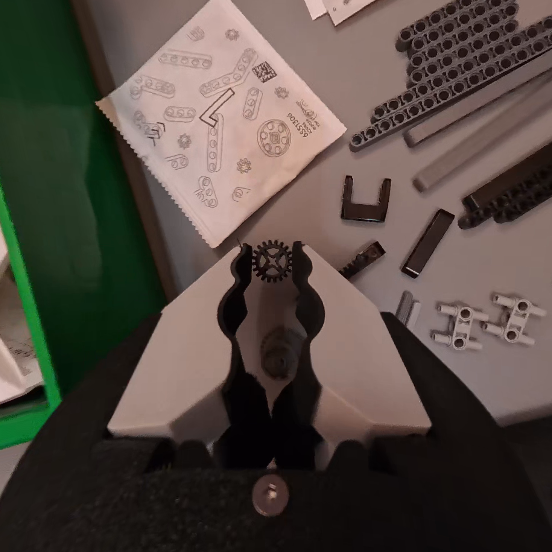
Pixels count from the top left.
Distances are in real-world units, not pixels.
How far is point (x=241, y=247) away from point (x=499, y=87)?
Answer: 155 mm
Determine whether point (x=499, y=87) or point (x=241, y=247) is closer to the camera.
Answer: point (x=241, y=247)
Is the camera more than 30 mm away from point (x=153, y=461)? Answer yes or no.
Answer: yes
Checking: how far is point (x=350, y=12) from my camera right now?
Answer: 170 mm
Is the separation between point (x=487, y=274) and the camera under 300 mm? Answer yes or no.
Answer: yes
